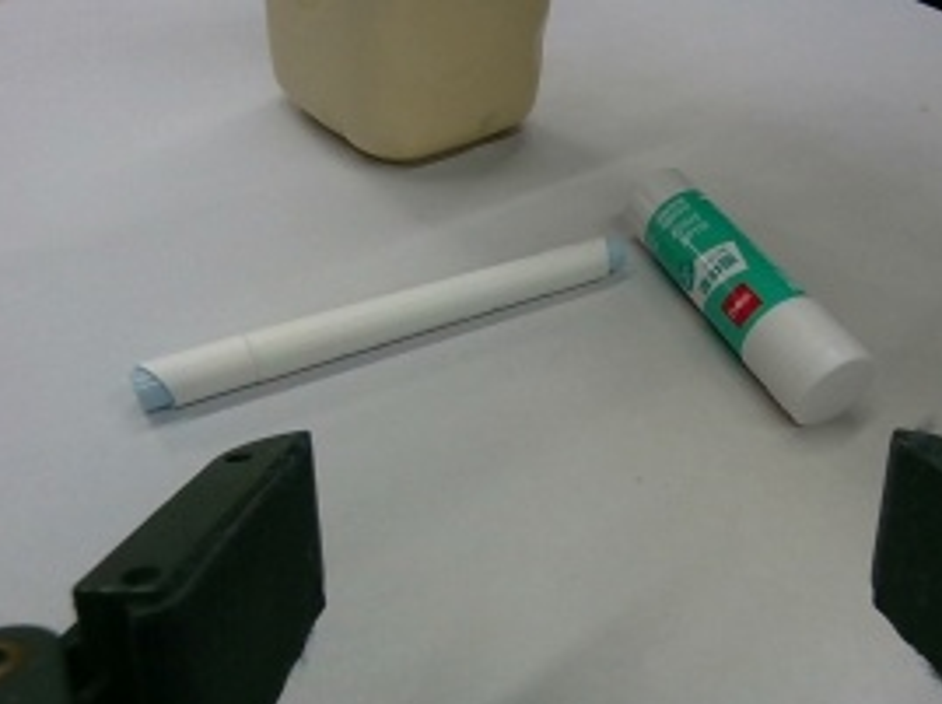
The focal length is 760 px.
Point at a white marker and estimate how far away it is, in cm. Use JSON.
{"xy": [243, 359], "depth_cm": 19.0}
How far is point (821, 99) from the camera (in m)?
0.369
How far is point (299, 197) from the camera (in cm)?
25.8
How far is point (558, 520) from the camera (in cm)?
18.1
